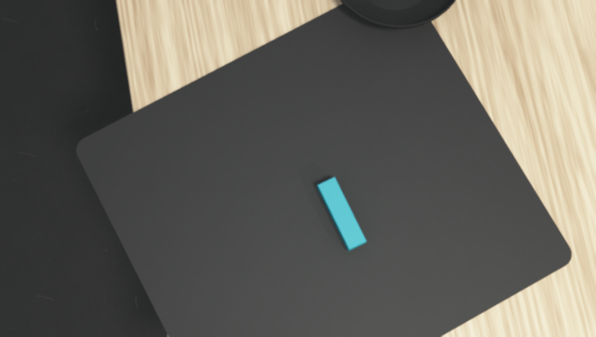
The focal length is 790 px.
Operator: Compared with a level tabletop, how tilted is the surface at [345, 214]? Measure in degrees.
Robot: Roughly 0°
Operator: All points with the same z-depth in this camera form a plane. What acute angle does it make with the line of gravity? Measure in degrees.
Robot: Roughly 79°
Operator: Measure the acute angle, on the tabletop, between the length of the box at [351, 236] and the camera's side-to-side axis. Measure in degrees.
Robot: Roughly 65°
